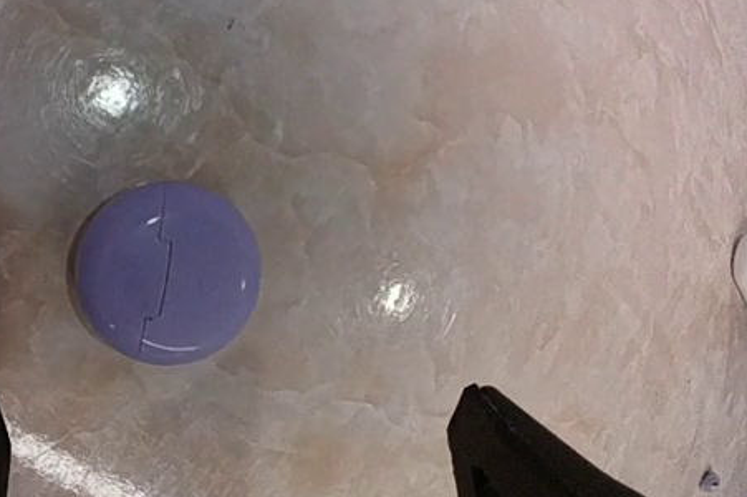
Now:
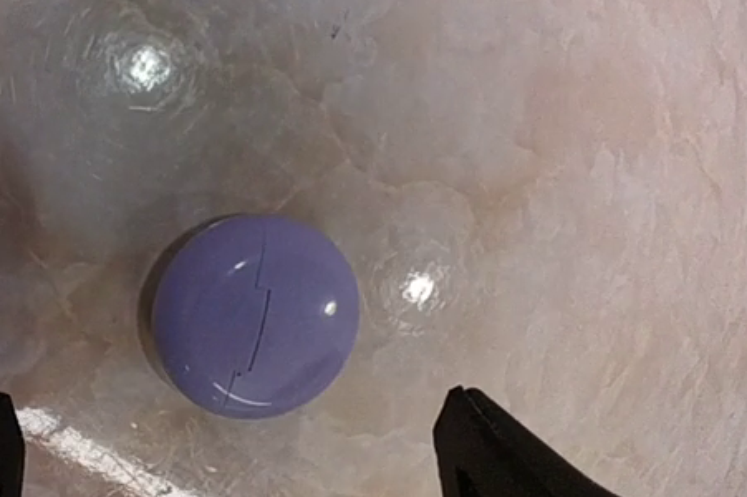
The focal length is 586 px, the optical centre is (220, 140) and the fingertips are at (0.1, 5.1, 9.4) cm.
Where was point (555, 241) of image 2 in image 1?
[464, 207]
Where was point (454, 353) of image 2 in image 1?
[369, 313]
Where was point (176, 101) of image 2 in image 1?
[92, 89]
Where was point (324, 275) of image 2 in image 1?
[224, 233]
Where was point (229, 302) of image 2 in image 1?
[138, 255]
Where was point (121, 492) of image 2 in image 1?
[63, 445]
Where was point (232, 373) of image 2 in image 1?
[144, 318]
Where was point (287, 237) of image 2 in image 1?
[190, 200]
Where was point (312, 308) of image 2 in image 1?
[213, 263]
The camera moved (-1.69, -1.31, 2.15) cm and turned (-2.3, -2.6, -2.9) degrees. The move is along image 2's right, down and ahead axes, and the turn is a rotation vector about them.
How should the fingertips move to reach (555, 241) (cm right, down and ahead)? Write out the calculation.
Same point in image 1: (464, 207)
Lens distortion: too large to triangulate
Depth ≈ 17.2 cm
Right of the camera ≈ 11.2 cm
Down from the camera ≈ 3.4 cm
From the fingertips = (right, down, depth) - fingertips = (11.2, 3.4, 17.2) - (0.1, 5.1, 9.4) = (11.1, -1.7, 7.8) cm
Would the fingertips close on that exact spot? no
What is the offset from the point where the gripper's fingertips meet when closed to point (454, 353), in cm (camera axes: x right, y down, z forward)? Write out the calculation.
Same point in image 1: (369, 313)
Lens distortion: too large to triangulate
Depth ≈ 16.1 cm
Right of the camera ≈ 7.1 cm
Down from the camera ≈ 6.5 cm
From the fingertips = (right, down, depth) - fingertips = (7.1, 6.5, 16.1) - (0.1, 5.1, 9.4) = (7.0, 1.4, 6.7) cm
Would the fingertips close on that exact spot? no
